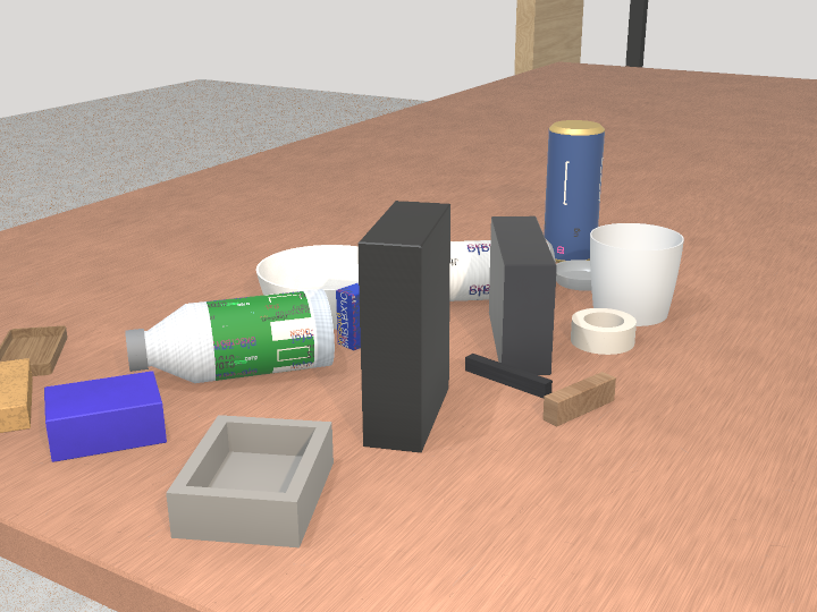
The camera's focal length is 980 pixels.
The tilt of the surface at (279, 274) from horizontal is 76°.
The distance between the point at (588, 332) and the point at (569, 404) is 12 centimetres.
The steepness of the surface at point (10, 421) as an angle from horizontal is 90°.
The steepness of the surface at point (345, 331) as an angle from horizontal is 90°.
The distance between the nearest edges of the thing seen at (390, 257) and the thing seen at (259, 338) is 5 centimetres.
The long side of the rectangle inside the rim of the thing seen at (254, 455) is 7 centimetres.
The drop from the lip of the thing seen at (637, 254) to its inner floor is 7 centimetres.
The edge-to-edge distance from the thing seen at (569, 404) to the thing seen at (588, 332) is 7 centimetres.
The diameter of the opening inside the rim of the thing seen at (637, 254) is 7 centimetres.
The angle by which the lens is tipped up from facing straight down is 68°.
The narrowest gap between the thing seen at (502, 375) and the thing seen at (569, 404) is 2 centimetres.
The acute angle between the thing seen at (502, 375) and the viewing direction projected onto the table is 49°.
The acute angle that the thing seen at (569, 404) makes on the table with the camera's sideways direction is 39°.
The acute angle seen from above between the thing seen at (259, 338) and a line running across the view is 17°.
